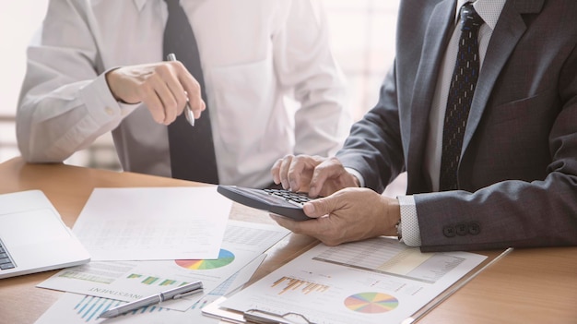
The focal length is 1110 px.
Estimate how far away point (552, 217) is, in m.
1.36
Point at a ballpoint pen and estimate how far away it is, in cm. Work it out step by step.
Location: (155, 299)
Edges: (99, 316), (202, 284)
Apparent span = √((202 - 99)² + (316 - 284)²) = 108 px
True span ≈ 12.3 cm
Distance from the camera = focal length × true span / apparent span = 1110 × 12.3 / 108 = 126.4 cm
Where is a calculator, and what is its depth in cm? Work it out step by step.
Location: (269, 200)
Edges: (217, 189), (310, 218)
Apparent span = √((310 - 217)² + (218 - 189)²) = 97 px
True span ≈ 12.1 cm
Distance from the camera = focal length × true span / apparent span = 1110 × 12.1 / 97 = 138.5 cm
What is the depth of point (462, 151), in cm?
152.9
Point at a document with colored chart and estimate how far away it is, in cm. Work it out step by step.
Location: (169, 270)
Edges: (38, 285), (287, 234)
Apparent span = √((287 - 38)² + (285 - 234)²) = 254 px
True span ≈ 30.7 cm
Distance from the camera = focal length × true span / apparent span = 1110 × 30.7 / 254 = 134.2 cm
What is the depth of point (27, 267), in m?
1.34
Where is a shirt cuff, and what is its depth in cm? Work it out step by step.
Location: (104, 102)
Edges: (85, 86), (123, 117)
Apparent span = √((123 - 85)² + (117 - 86)²) = 49 px
True span ≈ 7.7 cm
Distance from the camera = focal length × true span / apparent span = 1110 × 7.7 / 49 = 174.4 cm
